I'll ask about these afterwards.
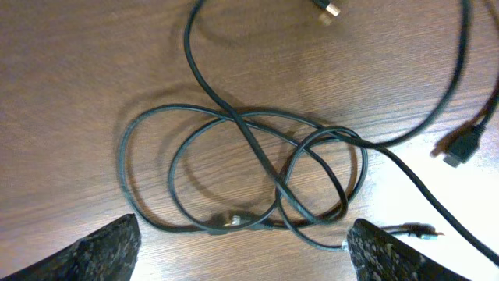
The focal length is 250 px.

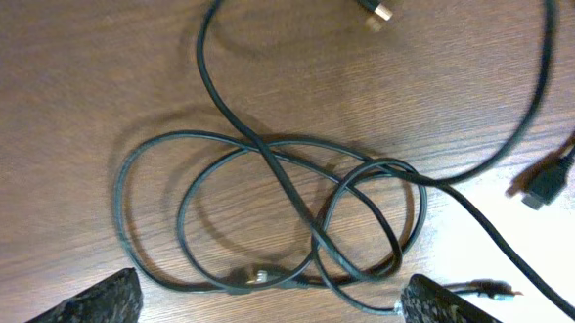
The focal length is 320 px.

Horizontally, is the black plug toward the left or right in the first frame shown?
right
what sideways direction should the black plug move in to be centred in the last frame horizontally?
left
